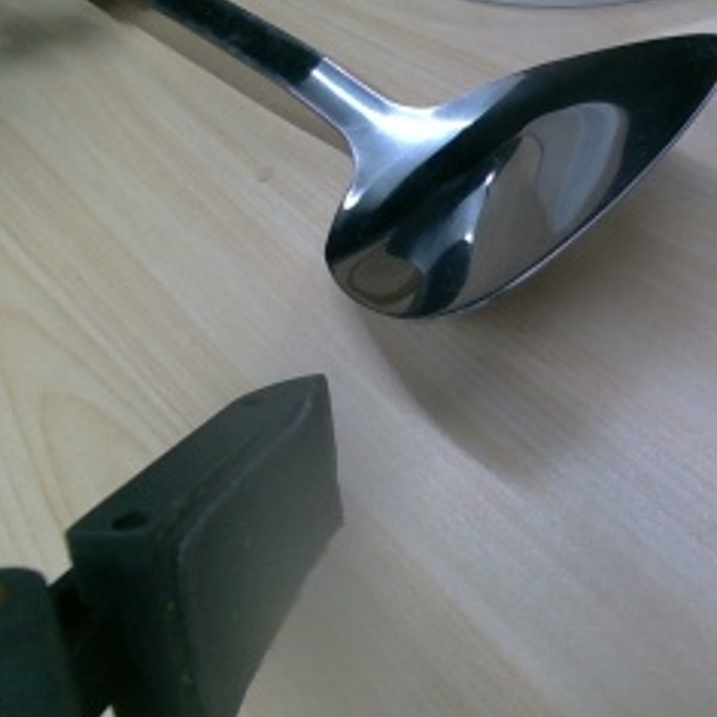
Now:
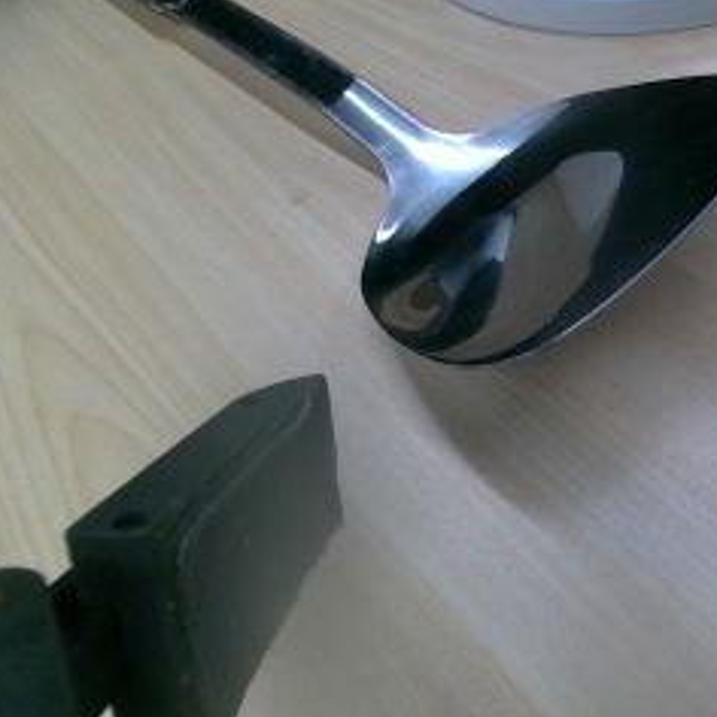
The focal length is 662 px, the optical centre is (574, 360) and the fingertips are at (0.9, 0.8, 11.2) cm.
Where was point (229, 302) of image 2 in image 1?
[197, 278]
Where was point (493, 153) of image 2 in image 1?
[456, 124]
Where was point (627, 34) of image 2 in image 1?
[589, 7]
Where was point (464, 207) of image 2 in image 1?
[428, 176]
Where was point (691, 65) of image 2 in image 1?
[650, 33]
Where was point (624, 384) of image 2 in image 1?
[584, 342]
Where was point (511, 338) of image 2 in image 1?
[470, 297]
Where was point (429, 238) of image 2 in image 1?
[393, 206]
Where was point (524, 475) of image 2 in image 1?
[489, 433]
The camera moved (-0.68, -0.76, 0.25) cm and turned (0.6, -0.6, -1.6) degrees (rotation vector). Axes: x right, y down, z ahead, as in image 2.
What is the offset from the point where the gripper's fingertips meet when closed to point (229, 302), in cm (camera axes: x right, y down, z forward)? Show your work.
Match in image 1: (197, 278)
Lens distortion: small
With the camera's turn undone = (197, 278) rotated by (-0.6, 0.6, 1.6) degrees = (209, 275)
Disparity in y = 275 - 302 = -27 px
Pixels from centre = 275 - 360 = -85 px
Depth = (focal length * move down - pixels from centre * move ahead) / disparity = (662 * (-0.76) - (-85) * 0.25) / (-27) = (-503.12 - (-21.25)) / (-27) = -481.87 / (-27) = 17.8 cm
Right of the camera = (x - centre x) * depth / focal length = (229 - 574) * 17.8 / 662 = -9.3 cm
Down from the camera = (y - centre y) * depth / focal length = (302 - 360) * 17.8 / 662 = -1.6 cm
Offset = (right, down, depth) - fingertips = (-9.3, -1.6, 17.8) - (0.9, 0.8, 11.2) = (-10.2, -2.4, 6.6) cm
Between the fingers? no
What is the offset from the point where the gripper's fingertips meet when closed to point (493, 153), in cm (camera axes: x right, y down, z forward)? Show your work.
Match in image 1: (456, 124)
Lens distortion: small
With the camera's turn undone = (456, 124) rotated by (-0.6, 0.6, 1.6) degrees = (470, 129)
Disparity in y = 129 - 153 = -24 px
Pixels from centre = 129 - 360 = -231 px
Depth = (focal length * move down - pixels from centre * move ahead) / disparity = (662 * (-0.76) - (-231) * 0.25) / (-24) = (-503.12 - (-57.75)) / (-24) = -445.37 / (-24) = 18.6 cm
Right of the camera = (x - centre x) * depth / focal length = (493 - 574) * 18.6 / 662 = -2.3 cm
Down from the camera = (y - centre y) * depth / focal length = (153 - 360) * 18.6 / 662 = -5.8 cm
Offset = (right, down, depth) - fingertips = (-2.3, -5.8, 18.6) - (0.9, 0.8, 11.2) = (-3.2, -6.6, 7.4) cm
Between the fingers? no
